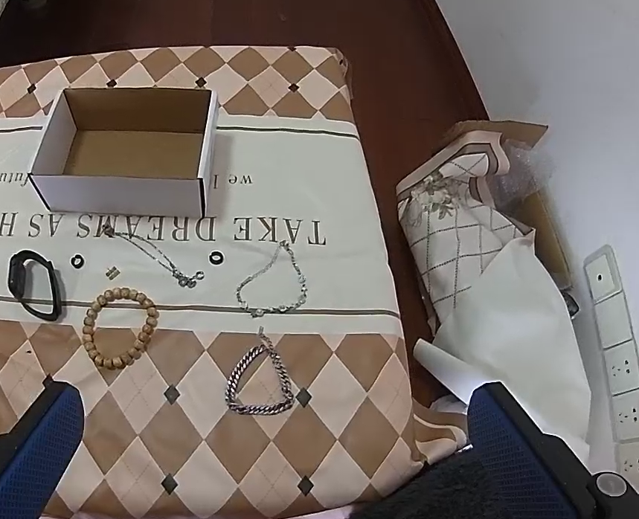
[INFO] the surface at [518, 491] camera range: 8.2 cm
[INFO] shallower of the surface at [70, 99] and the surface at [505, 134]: the surface at [70, 99]
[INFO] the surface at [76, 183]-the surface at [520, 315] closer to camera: the surface at [76, 183]
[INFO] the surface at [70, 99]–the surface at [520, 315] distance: 76.9 cm
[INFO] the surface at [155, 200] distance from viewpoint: 43.1 cm
